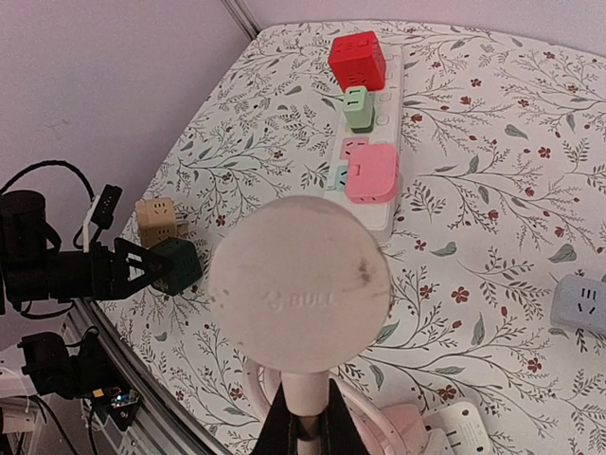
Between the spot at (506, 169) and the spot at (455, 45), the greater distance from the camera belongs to the spot at (455, 45).
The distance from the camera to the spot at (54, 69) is 15.6 in.
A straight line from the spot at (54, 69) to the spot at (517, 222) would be 28.2 in long.
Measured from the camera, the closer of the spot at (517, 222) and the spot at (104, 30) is the spot at (517, 222).
